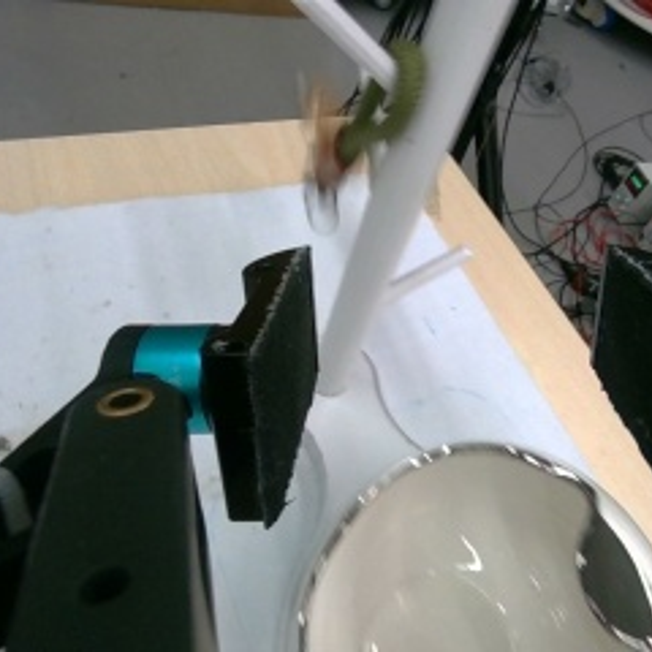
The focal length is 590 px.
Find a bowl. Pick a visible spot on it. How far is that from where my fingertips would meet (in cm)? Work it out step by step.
Where the fingertips would meet: pixel (456, 359), depth: about 11.2 cm
Bowl: pixel (487, 555), depth: about 25.2 cm
Forward = object depth - fingertip depth = 25.2 - 11.2 = 14.0 cm
Right of the fingertips: about 2.5 cm
Down from the fingertips: about 9.2 cm
Straight-line distance = sqrt(forward^2 + right^2 + down^2) = sqrt(14.0^2 + 2.5^2 + 9.2^2) = 16.9 cm
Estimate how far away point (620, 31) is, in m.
2.561
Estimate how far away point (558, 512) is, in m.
0.218
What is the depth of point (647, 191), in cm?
157.0
